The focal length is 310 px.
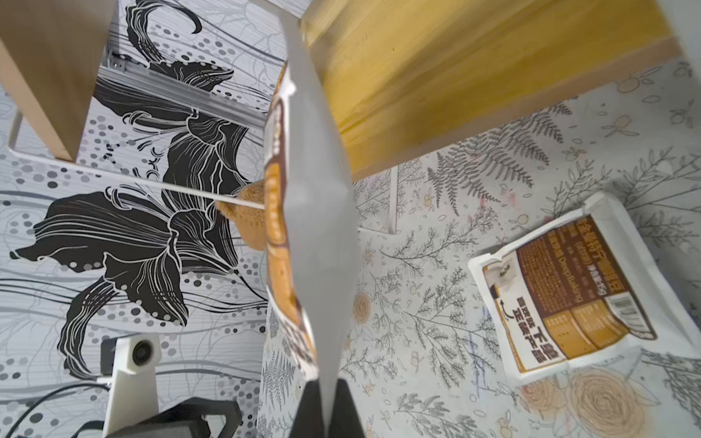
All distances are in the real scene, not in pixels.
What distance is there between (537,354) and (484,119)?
17.9 centimetres

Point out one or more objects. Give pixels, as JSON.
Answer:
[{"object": "brown pouch", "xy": [307, 227]}]

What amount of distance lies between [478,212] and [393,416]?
228 mm

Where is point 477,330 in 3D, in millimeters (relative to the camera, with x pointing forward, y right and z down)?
(295, 113, 94)

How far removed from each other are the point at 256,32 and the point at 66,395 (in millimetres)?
727

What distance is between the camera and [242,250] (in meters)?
0.770

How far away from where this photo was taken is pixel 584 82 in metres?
0.108

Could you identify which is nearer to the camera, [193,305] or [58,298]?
[58,298]

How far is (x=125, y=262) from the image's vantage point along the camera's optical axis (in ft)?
2.029

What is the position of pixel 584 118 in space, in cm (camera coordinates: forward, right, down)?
(25.4, 17.7, -7.2)

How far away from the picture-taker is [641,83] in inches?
9.05

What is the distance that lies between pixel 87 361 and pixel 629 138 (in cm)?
81.8

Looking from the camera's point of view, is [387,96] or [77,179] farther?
[77,179]

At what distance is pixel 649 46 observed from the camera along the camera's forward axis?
9.3 cm

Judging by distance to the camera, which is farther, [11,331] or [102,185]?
[102,185]

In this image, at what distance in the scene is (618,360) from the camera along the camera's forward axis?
0.705ft

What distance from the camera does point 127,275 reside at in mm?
616

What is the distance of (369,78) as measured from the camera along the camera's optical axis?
209 millimetres
